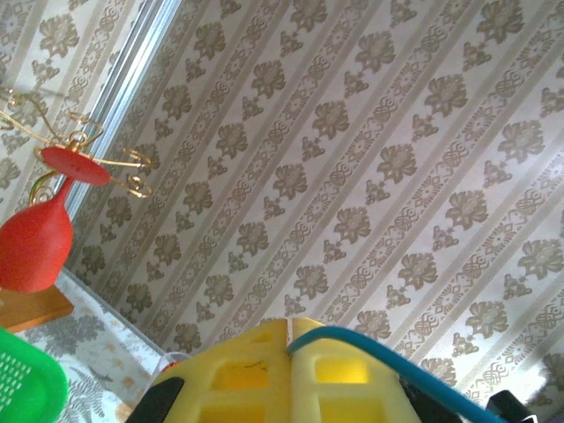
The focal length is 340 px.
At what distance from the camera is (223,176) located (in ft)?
2.230

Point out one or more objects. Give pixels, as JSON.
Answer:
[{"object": "blue cable", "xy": [388, 359]}]

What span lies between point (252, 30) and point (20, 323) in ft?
2.107

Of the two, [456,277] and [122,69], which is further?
[122,69]

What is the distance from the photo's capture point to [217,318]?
0.716 metres

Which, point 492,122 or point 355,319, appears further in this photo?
point 355,319

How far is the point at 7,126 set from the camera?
56.2 centimetres

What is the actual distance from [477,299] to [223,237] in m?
0.480

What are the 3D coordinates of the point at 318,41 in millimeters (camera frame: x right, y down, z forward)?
(60, -304, 610)

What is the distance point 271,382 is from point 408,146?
592 millimetres

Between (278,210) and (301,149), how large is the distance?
123mm

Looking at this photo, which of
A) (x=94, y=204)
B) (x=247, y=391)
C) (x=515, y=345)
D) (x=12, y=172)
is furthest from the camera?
(x=94, y=204)

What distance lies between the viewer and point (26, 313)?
22.52 inches

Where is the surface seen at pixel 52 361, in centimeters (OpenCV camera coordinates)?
(-30.1, 19.4, 44.0)

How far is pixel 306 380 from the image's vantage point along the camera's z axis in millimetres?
62

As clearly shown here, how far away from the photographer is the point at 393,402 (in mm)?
56

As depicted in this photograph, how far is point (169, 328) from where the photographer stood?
2.450 ft

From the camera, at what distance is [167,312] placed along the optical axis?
0.744 meters
